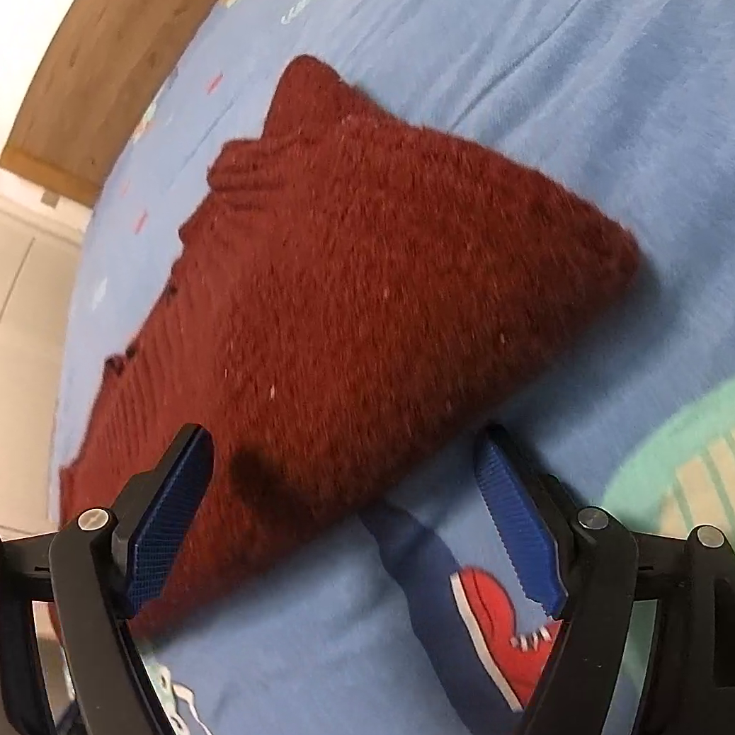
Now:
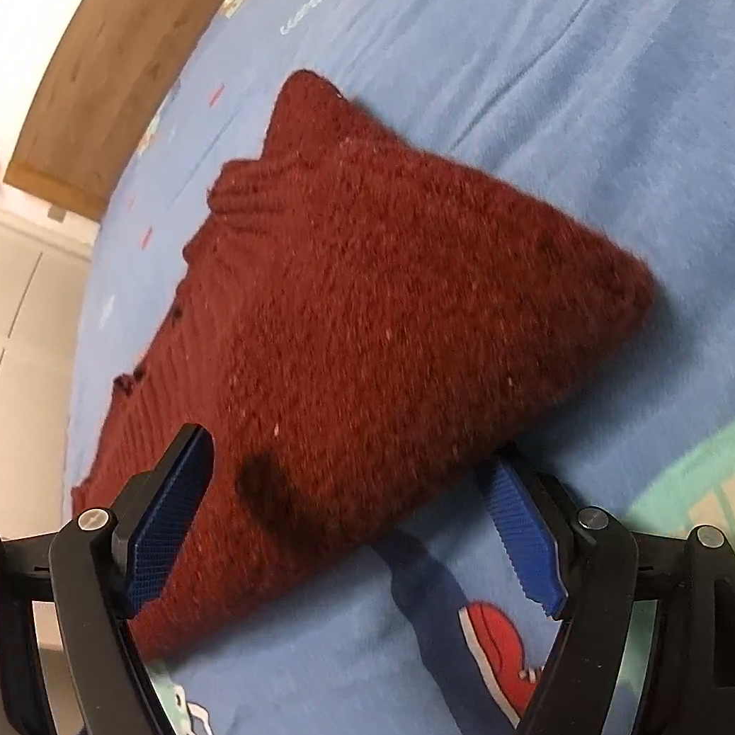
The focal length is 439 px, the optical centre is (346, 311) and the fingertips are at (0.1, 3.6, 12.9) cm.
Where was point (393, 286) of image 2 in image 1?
[391, 248]
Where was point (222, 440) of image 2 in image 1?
[218, 405]
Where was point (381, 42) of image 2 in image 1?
[382, 31]
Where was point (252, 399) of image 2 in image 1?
[249, 363]
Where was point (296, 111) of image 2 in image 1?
[297, 93]
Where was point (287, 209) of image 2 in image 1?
[288, 183]
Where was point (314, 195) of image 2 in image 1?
[315, 168]
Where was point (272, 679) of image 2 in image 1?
[260, 655]
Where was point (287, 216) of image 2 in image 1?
[287, 190]
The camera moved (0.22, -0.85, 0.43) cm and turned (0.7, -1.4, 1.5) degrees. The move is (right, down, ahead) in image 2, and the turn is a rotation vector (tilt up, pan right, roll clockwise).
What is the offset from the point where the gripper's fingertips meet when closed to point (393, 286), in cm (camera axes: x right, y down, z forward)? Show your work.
Same point in image 1: (391, 248)
Lens distortion: small
Without the rotation = (391, 248) rotated by (-0.7, 1.4, -1.5) degrees = (400, 252)
Shift in y = 252 - 286 = -34 px
Pixels from centre = 252 - 311 = -59 px
Depth = (focal length * move down - pixels from centre * move ahead) / shift = (439 * (-0.85) - (-59) * 0.43) / (-34) = (-373.15 - (-25.37)) / (-34) = -347.78 / (-34) = 10.2 cm
Right of the camera = (x - centre x) * depth / focal length = (393 - 346) * 10.2 / 439 = 1.1 cm
Down from the camera = (y - centre y) * depth / focal length = (286 - 311) * 10.2 / 439 = -0.6 cm
From the fingertips = (right, down, depth) - fingertips = (1.1, -0.6, 10.2) - (0.1, 3.6, 12.9) = (1.0, -4.2, -2.7) cm
Between the fingers? no
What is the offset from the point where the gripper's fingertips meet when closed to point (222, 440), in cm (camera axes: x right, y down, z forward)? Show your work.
Same point in image 1: (218, 405)
Lens distortion: too large to triangulate
Depth by eye ~ 14.1 cm
Right of the camera ~ -4.2 cm
Down from the camera ~ 4.4 cm
From the fingertips = (right, down, depth) - fingertips = (-4.2, 4.4, 14.1) - (0.1, 3.6, 12.9) = (-4.3, 0.8, 1.2) cm
Between the fingers? maybe
